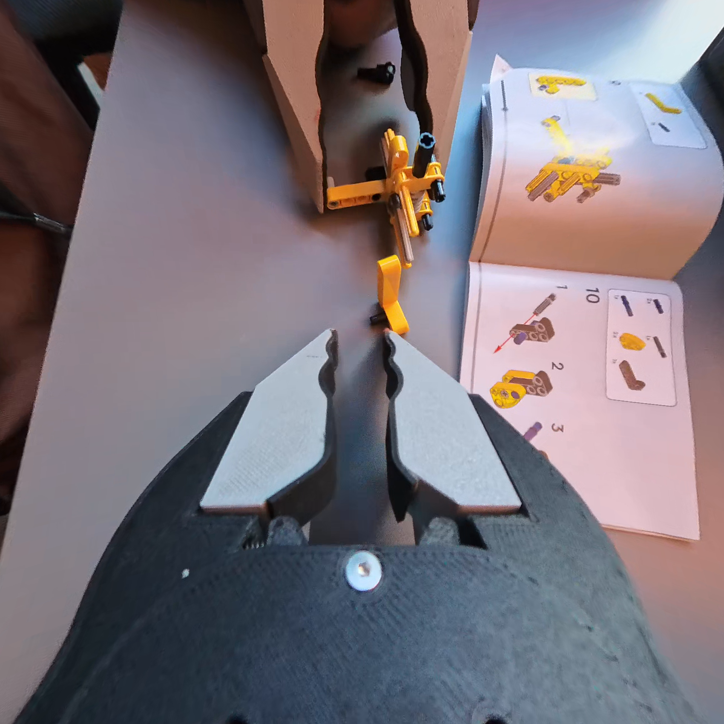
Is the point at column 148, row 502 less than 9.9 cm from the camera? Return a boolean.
true
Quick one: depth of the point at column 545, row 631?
4 cm
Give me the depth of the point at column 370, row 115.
19 cm
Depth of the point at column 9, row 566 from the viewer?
14 cm
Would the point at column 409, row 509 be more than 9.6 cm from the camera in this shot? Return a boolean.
false
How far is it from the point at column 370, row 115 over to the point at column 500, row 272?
13 cm
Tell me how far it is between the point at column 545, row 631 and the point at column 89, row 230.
26 cm
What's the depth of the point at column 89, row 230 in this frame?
18 cm
